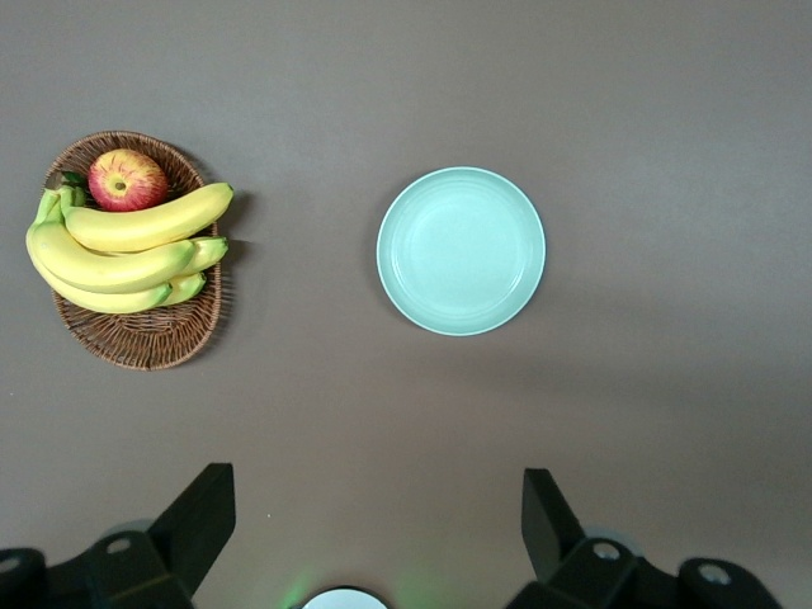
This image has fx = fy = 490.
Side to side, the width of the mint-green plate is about 20 cm.
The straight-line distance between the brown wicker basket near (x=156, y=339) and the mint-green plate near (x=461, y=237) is 40 cm.
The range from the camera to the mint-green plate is 60 cm.
